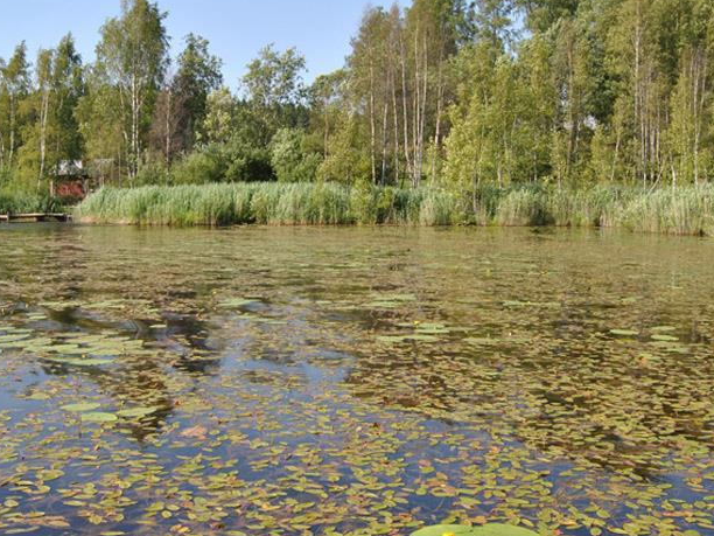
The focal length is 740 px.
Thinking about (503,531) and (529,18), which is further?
(529,18)

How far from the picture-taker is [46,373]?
458cm

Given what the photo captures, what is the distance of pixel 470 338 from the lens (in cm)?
594

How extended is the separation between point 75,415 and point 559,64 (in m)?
38.6

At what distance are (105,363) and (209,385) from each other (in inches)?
35.4

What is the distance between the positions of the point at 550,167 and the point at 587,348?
1145 inches

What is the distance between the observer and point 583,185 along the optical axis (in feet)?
88.6

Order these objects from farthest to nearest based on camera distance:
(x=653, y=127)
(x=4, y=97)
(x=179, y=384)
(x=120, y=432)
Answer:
(x=4, y=97)
(x=653, y=127)
(x=179, y=384)
(x=120, y=432)

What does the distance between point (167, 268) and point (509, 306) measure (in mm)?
5397

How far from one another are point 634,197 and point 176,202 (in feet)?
49.0

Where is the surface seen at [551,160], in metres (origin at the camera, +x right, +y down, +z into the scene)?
(7.53, -4.22, 29.53)

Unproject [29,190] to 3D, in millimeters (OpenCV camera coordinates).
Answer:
(-15338, -3594, 33430)

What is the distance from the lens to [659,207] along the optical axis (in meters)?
22.2

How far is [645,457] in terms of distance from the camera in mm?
3465

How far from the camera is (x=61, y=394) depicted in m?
4.12

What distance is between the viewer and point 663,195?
22303 millimetres

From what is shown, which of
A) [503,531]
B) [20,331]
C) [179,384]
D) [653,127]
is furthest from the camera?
[653,127]

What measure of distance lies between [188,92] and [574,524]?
4268 centimetres

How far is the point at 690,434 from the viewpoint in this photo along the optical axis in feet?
12.4

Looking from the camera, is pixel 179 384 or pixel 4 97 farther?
pixel 4 97

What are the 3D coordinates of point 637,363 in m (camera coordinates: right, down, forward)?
(1.87, 0.63, 5.21)

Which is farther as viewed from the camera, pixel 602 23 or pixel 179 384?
pixel 602 23

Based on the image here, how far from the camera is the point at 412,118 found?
39426mm
